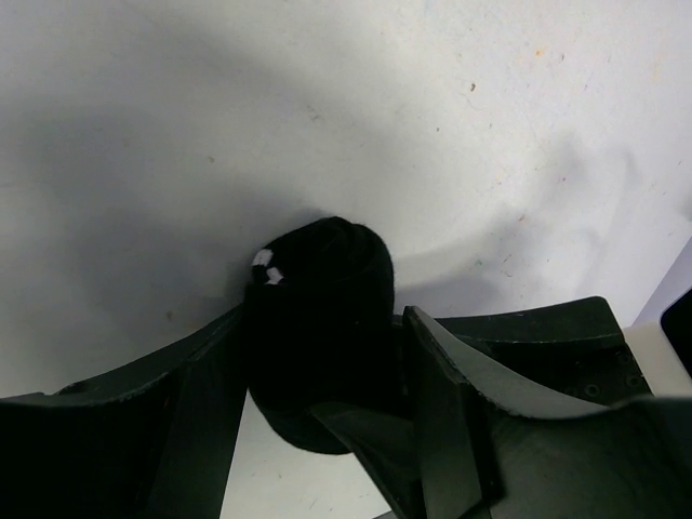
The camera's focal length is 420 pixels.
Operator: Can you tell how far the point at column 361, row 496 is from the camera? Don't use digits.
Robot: twenty-nine centimetres
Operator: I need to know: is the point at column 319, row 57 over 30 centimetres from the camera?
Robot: no
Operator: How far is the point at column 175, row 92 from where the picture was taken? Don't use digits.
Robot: ten centimetres
